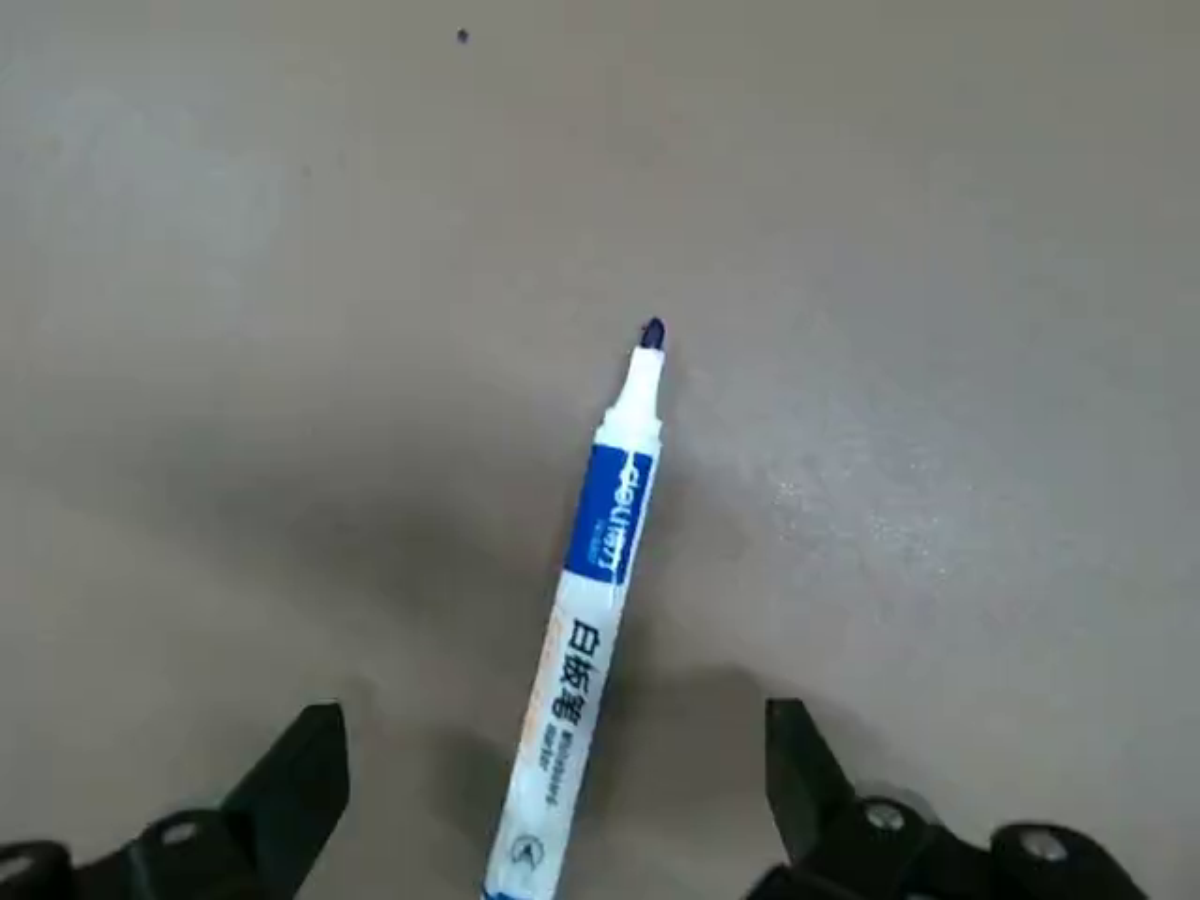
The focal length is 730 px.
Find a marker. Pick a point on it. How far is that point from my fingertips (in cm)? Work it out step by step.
Where the fingertips would meet: pixel (562, 707), depth ~ 15.6 cm
Marker: pixel (614, 497), depth ~ 15.3 cm
Forward = object depth - fingertip depth = 15.3 - 15.6 = -0.3 cm
Right of the fingertips ~ 1.1 cm
Down from the fingertips ~ -4.5 cm
Total distance = sqrt(forward**2 + right**2 + down**2) = sqrt((-0.3)**2 + 1.1**2 + (-4.5)**2) = 4.6 cm
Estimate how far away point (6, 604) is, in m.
0.176
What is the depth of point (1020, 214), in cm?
16.3
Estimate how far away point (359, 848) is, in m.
0.167
